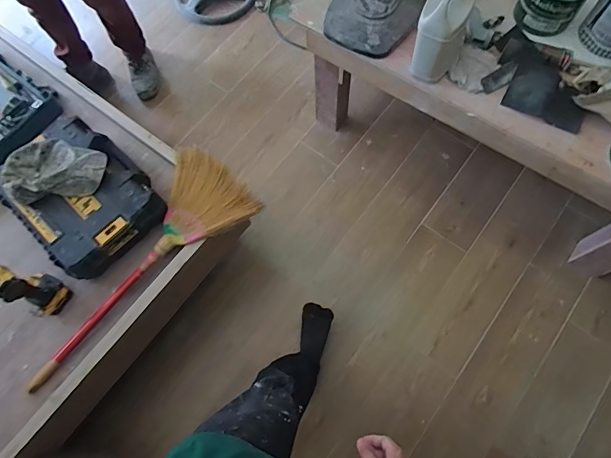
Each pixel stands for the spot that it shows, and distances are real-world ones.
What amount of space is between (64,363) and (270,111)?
3.881 ft

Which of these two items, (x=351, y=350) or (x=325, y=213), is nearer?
(x=351, y=350)

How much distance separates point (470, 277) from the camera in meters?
1.501

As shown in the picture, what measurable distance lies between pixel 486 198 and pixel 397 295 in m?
0.522

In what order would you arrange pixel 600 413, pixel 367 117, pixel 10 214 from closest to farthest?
pixel 10 214, pixel 600 413, pixel 367 117

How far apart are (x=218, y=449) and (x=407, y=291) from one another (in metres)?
0.981

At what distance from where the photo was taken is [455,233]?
1.551m

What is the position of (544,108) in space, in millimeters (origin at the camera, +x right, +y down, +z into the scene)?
(624, -313, 1077)

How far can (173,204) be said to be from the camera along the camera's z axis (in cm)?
121.0

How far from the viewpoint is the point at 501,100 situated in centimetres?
112.6

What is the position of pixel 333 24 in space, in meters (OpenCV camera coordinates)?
(0.082, -0.587, 1.197)

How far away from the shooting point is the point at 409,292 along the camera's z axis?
147.8 cm

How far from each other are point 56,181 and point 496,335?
1.440 metres

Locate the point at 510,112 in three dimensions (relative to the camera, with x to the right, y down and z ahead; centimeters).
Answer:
(55.3, -31.5, 111.7)

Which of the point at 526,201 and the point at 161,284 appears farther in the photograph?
the point at 526,201

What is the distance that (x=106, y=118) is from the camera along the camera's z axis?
1299 millimetres

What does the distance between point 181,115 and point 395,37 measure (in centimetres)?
97.9

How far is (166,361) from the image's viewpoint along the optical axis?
1430 mm

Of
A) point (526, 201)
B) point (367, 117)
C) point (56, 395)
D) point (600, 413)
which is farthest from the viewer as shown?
point (367, 117)

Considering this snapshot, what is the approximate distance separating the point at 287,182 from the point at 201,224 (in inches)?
21.72

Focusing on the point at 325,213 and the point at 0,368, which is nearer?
the point at 0,368

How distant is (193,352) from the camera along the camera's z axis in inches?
57.10

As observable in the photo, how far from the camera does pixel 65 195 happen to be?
110.2cm
